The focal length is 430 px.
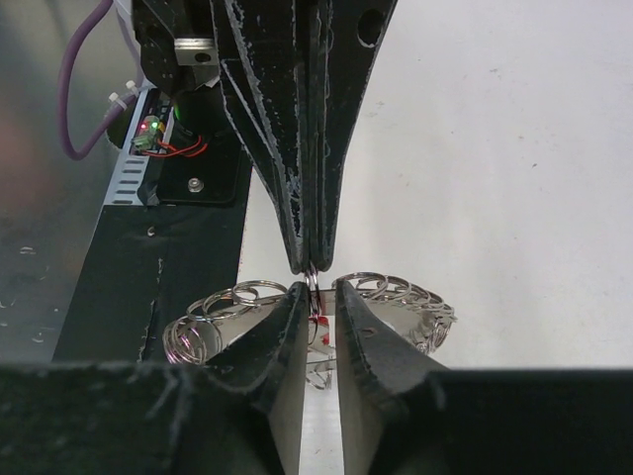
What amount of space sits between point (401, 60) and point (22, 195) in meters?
0.408

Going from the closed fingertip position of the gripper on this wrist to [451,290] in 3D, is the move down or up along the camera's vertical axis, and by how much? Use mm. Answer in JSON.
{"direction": "down", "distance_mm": 24}

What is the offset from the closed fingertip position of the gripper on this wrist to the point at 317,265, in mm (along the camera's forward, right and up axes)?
(3, -1, 9)

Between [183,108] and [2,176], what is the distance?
0.180m

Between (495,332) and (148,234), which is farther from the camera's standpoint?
(148,234)

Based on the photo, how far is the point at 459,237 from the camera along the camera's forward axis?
1.219 feet

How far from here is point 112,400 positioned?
3.1cm

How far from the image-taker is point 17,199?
38.7 cm

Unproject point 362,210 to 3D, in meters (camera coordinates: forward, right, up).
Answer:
(0.384, 0.042, 0.024)

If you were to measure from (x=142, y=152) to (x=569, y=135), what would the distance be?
1.398ft

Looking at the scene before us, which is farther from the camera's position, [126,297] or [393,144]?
[393,144]

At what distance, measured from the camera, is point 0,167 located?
0.405m

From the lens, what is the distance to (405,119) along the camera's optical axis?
438mm

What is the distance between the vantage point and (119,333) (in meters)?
0.328

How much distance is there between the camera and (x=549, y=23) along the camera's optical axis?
0.522 meters

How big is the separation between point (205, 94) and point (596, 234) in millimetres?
377

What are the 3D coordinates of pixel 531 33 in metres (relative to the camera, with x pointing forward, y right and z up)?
(0.512, 0.262, 0.248)

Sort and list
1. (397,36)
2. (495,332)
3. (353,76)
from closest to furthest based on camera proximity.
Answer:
(353,76) < (495,332) < (397,36)

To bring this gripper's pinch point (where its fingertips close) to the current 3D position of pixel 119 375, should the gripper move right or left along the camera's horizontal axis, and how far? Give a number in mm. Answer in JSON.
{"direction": "left", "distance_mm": 17}

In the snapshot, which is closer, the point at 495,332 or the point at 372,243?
the point at 495,332

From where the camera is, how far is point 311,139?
13.2 cm

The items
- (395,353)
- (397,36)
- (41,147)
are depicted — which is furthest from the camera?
(397,36)

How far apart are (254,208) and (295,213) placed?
0.811 feet

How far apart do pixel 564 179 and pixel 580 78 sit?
15.4cm

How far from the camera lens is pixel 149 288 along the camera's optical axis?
346 mm

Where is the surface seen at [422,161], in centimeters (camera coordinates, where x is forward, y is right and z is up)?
(41.1, 10.3, 7.3)

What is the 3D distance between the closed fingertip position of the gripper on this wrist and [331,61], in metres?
0.074
